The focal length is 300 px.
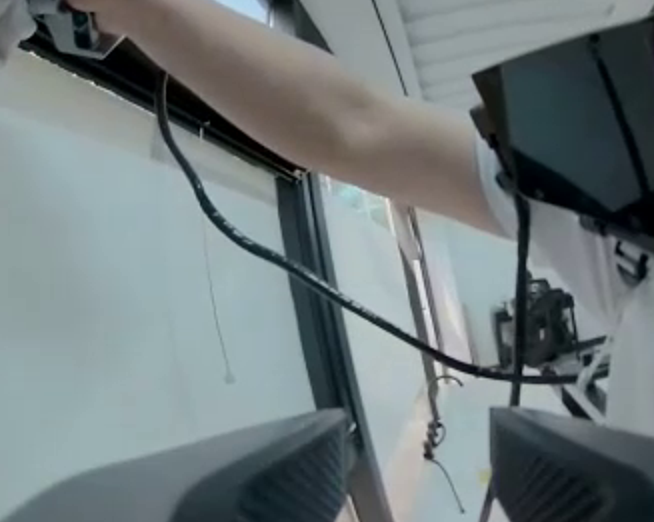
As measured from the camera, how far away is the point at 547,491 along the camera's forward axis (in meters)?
0.061

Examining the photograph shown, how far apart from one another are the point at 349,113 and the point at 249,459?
0.232 m

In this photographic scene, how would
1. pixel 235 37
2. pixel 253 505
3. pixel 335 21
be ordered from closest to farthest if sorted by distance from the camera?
1. pixel 253 505
2. pixel 235 37
3. pixel 335 21

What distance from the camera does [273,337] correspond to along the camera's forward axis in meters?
0.639

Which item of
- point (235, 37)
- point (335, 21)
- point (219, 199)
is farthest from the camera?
point (335, 21)

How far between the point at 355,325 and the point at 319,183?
1.682 feet

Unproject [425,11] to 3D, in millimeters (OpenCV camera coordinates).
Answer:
(447, -1324, 1249)

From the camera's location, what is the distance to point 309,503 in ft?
0.282

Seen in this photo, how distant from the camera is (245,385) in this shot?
53.2 cm

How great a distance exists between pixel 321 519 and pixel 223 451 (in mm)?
50

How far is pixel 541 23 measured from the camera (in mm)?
1193

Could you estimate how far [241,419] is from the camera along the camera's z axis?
1.619ft

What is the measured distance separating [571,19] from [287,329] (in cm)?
222.7

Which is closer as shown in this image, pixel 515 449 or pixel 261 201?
pixel 515 449

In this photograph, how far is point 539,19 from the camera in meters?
1.172

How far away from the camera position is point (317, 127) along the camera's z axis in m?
0.233

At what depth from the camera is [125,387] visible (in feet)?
1.207

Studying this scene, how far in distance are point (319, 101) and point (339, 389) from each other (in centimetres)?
63.7

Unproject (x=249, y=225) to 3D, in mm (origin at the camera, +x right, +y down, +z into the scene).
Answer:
(-167, -76, 649)

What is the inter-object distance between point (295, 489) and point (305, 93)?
24.7cm

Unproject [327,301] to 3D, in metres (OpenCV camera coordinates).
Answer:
(-0.001, 0.097, 0.732)

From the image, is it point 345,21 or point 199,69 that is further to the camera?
point 345,21
